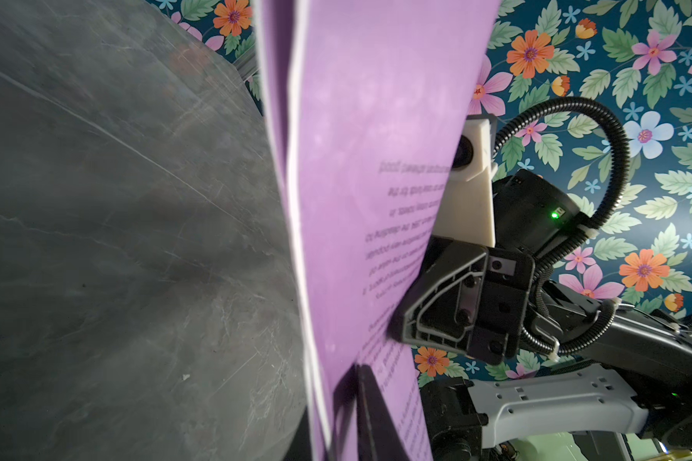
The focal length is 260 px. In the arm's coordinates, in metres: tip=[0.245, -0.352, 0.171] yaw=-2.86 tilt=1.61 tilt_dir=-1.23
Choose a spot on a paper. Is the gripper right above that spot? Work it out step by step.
Paper: pixel (386, 60)
Going straight down, the gripper lands at: (350, 377)
Error right in the picture: about -0.073 m (as if seen from straight overhead; perspective puts the point's pixel right of the landing spot)
Error up in the picture: about -0.004 m
Picture right, in the arm's axes = (cos(yaw), sin(yaw)) = (cos(-2.86), sin(-2.86)) = (-0.961, -0.278)
Picture up, in the arm's axes = (-sin(yaw), cos(yaw)) = (0.278, -0.961)
Move = error right * picture right + error up * picture up = -0.073 * (-0.961, -0.278) + (-0.004) * (0.278, -0.961) = (0.069, 0.024) m
Goal = tip + move = (0.245, -0.352) + (0.069, 0.024) = (0.314, -0.328) m
Distance to move = sqrt(0.069^2 + 0.024^2) = 0.073 m
Lined up (within 0.02 m)? 0.073 >= 0.02, so no
